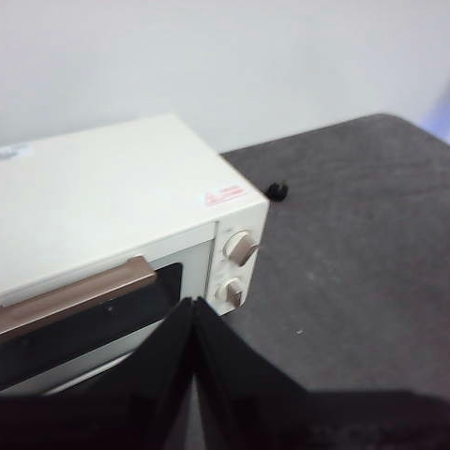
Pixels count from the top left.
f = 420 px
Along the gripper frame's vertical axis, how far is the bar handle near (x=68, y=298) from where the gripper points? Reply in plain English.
Move 101 mm down.
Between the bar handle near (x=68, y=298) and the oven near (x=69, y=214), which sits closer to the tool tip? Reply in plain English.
The closer one is the bar handle.
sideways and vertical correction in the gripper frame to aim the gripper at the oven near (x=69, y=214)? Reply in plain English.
The gripper should go 115 mm left and 57 mm down.
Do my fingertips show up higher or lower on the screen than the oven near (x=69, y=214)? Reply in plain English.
In the frame, the fingertips appear lower than the oven near (x=69, y=214).
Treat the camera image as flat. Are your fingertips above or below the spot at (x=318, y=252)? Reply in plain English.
In the camera image, the fingertips are below the spot at (x=318, y=252).
